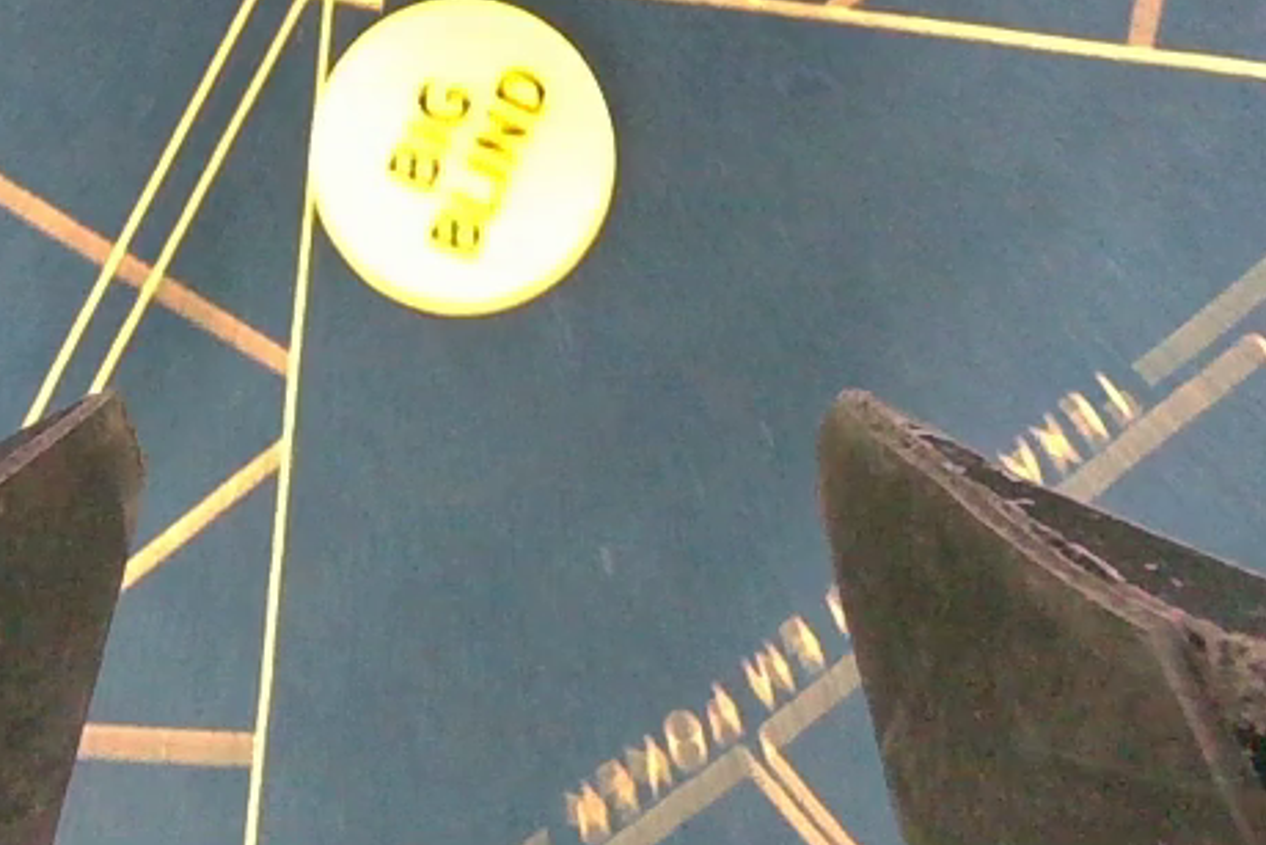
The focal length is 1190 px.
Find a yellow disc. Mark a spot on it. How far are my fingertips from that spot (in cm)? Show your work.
Where the fingertips would meet: pixel (472, 419), depth ≈ 14.9 cm
Yellow disc: pixel (463, 127), depth ≈ 19.9 cm
Ahead = object depth - fingertip depth = 19.9 - 14.9 = 5.0 cm
Right of the fingertips ≈ -0.2 cm
Down from the fingertips ≈ -4.2 cm
Distance = √(ahead² + right² + down²) = √(5.0² + (-0.2)² + (-4.2)²) = 6.5 cm
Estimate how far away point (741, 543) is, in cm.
22.0
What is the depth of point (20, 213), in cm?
19.8
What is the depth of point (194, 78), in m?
0.197
